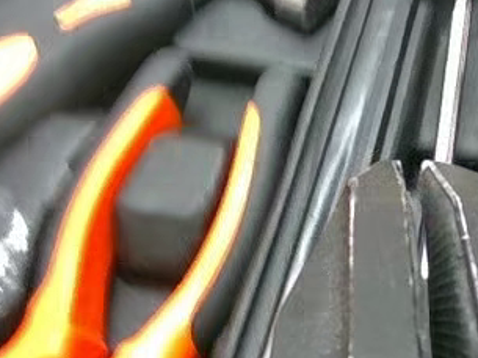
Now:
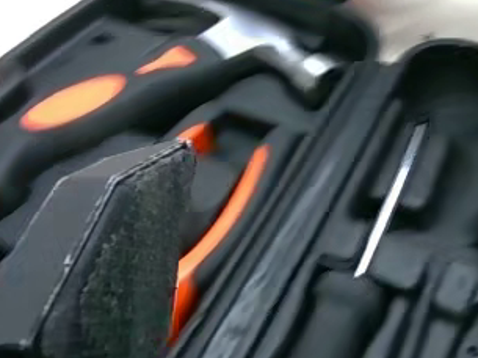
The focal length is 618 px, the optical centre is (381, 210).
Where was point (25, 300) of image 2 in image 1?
on the gripper
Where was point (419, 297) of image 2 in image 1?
out of view
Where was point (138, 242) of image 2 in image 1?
on the gripper
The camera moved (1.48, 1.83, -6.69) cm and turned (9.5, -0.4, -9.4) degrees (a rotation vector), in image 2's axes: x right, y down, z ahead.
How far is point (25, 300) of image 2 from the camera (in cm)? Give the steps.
Same point in image 1: it moves with the camera, so can't triangulate
Estimated depth ≈ 5.8 cm
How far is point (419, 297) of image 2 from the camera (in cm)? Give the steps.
Same point in image 1: out of view, so can't triangulate
Estimated depth ≈ 20.4 cm
